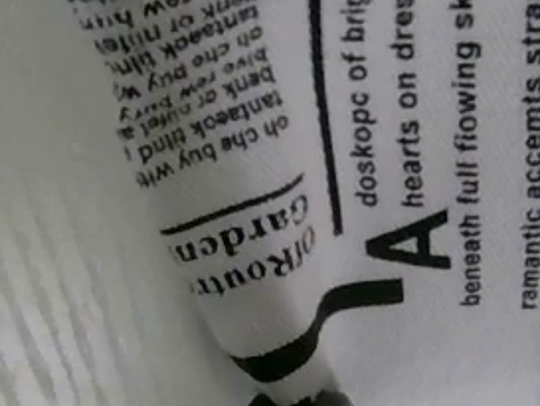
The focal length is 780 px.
point (246, 52) distance from lens	118 millimeters
point (99, 195) z-depth	128 millimeters
point (473, 107) depth value	123 millimeters
point (398, 105) depth (from camera)	123 millimeters
point (432, 204) camera distance	129 millimeters
